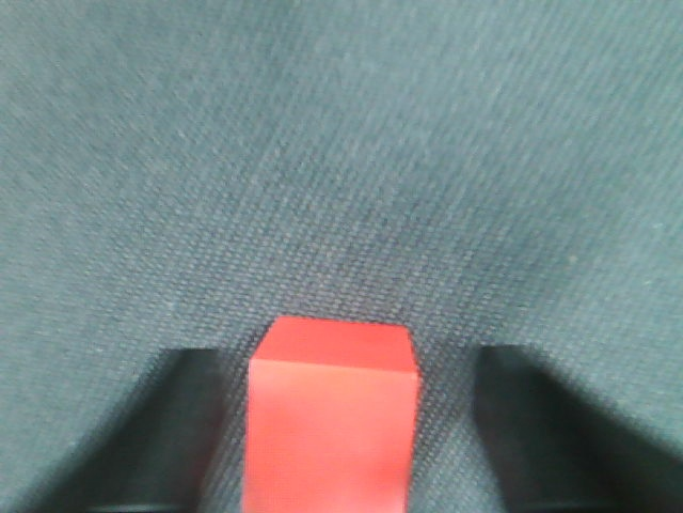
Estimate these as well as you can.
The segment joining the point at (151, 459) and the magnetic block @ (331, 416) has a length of 0.038 m.
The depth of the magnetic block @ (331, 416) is 0.106 m.
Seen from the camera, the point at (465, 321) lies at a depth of 0.136 m.
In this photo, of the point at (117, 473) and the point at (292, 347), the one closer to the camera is the point at (117, 473).
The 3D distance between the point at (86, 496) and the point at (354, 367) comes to 0.051 m.
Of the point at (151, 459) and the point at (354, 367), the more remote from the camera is the point at (354, 367).
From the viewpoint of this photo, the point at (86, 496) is 0.071 m away.
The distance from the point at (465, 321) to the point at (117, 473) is 0.089 m.
